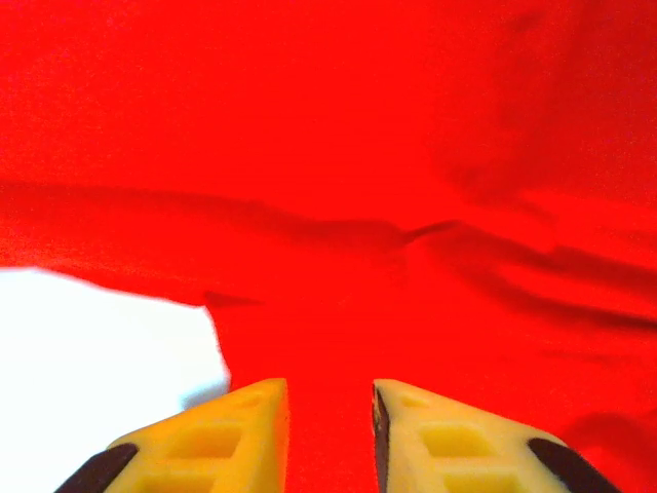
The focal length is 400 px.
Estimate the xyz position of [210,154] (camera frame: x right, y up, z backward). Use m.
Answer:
(-0.046, 0.038, -0.166)

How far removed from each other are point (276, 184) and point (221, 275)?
0.05 meters

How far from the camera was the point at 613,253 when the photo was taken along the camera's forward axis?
0.489 feet

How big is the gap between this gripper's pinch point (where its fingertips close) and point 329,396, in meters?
0.10

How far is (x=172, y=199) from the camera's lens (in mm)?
174

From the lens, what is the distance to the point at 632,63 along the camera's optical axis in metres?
0.13

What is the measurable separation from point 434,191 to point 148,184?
12.1 cm

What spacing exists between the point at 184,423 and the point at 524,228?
0.448 ft

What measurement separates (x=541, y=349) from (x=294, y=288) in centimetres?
10.5

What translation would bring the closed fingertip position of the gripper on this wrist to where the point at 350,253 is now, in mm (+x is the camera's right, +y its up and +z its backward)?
(9, 33, -72)

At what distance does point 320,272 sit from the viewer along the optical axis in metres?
0.17

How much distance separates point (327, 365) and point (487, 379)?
0.225ft

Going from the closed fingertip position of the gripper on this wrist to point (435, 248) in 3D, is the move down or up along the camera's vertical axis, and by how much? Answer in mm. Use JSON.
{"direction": "up", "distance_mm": 35}

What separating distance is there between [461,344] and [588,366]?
0.165 feet

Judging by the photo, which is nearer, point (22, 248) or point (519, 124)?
point (519, 124)

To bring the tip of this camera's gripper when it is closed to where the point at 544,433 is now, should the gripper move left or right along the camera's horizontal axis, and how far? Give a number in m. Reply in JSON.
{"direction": "right", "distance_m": 0.035}

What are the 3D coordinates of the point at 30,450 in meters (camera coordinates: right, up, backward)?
(-0.172, -0.119, -0.234)

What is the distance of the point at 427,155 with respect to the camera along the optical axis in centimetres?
15.1

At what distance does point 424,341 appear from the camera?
171 mm

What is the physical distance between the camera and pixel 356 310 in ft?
0.56

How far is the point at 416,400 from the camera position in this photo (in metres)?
0.08

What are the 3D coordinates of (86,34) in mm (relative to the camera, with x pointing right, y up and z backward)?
(-97, 87, -163)

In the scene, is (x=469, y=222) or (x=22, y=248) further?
(x=22, y=248)

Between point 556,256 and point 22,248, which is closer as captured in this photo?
point 556,256

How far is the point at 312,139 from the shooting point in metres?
0.16
